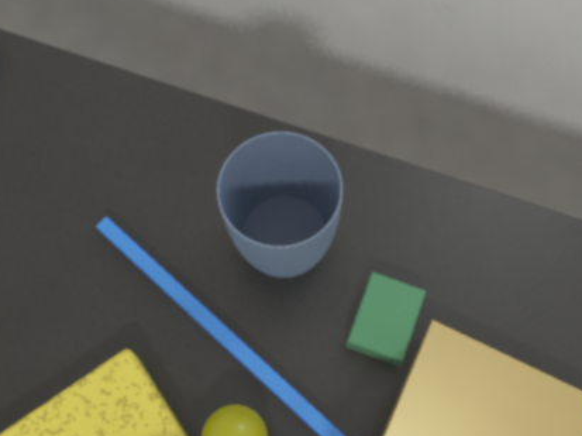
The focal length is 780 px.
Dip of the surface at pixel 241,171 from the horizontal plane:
88°
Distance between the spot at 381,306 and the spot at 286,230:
8.5 centimetres
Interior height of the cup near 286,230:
8.5 centimetres
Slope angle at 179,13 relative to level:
90°
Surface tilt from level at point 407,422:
25°
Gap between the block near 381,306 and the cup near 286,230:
3.2 centimetres
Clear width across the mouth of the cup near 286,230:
7.1 centimetres
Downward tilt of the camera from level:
70°
